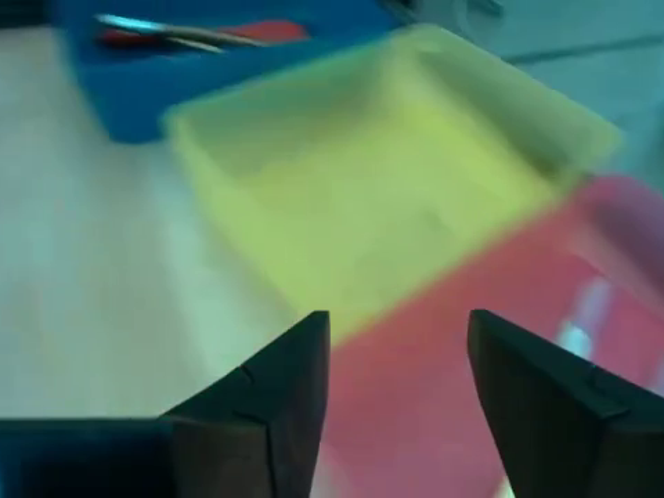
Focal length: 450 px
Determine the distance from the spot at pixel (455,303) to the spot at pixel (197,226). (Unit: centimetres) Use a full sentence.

Going straight from the spot at pixel (455,303) to the spot at pixel (197,226) covers 18.0cm.

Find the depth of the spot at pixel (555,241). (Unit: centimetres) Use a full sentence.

The distance between the lens and the spot at pixel (555,241) is 29.8cm.

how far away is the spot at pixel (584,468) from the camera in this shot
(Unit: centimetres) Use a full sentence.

The spot at pixel (584,468) appears at a camera distance of 6.0cm.

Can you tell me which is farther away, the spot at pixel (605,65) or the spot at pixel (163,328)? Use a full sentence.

Between the spot at pixel (605,65) and the spot at pixel (163,328), the one lying at greater depth is the spot at pixel (605,65).

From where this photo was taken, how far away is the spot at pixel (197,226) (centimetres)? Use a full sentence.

From where the picture was taken, the spot at pixel (197,226) is about 30.9cm away.

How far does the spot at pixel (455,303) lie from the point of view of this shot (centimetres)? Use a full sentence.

From the lens, the spot at pixel (455,303) is about 28.4cm away.

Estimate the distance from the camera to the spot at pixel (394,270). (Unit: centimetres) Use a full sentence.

The distance between the lens and the spot at pixel (394,270) is 29.8cm.

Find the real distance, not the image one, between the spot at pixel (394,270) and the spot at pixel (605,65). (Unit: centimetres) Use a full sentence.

Taking depth into account, the spot at pixel (394,270) and the spot at pixel (605,65) are 277.9cm apart.

